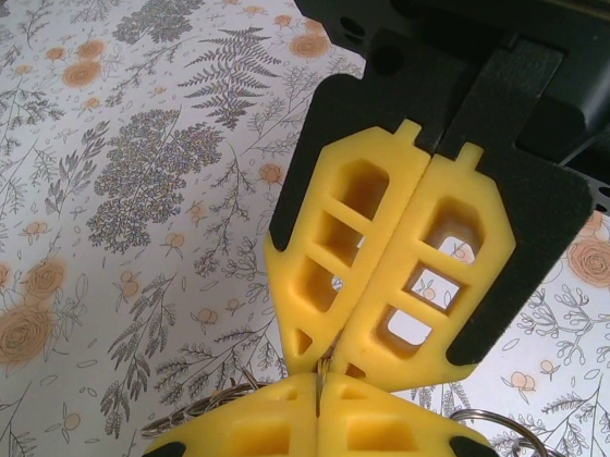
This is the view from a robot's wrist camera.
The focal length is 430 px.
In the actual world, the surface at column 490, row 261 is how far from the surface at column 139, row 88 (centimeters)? 42.8cm
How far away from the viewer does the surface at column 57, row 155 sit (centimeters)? 38.0cm
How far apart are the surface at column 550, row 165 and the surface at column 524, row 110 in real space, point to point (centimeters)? 1.0cm
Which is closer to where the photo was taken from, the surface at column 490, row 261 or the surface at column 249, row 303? the surface at column 490, row 261
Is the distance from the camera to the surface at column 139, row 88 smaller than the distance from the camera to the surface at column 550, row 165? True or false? false
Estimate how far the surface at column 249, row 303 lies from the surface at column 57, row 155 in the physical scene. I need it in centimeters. 23.6cm
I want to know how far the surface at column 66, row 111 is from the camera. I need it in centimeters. 41.2cm
